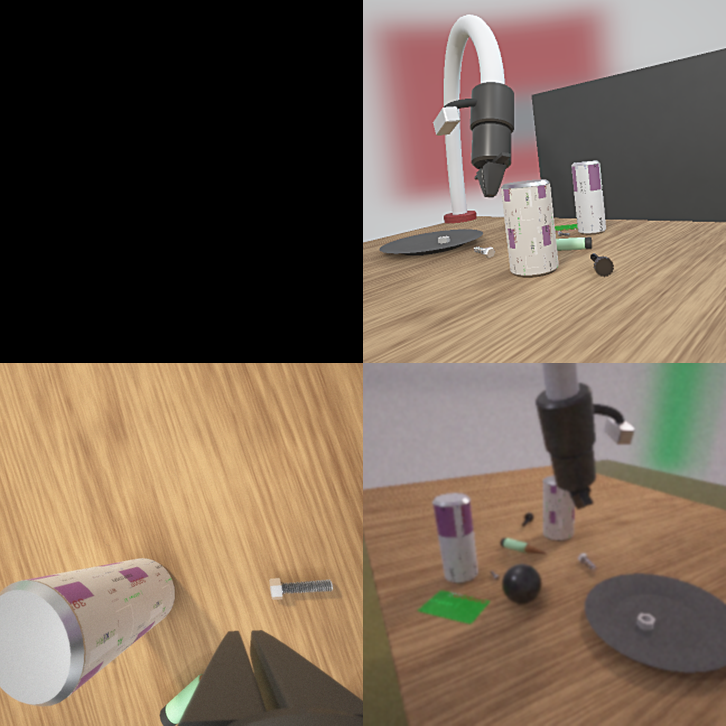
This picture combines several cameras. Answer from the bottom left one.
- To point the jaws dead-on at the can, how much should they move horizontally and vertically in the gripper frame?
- left 82mm, then up 7mm
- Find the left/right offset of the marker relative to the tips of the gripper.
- left 41mm
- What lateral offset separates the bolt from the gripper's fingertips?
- right 59mm
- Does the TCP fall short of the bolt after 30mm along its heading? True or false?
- true
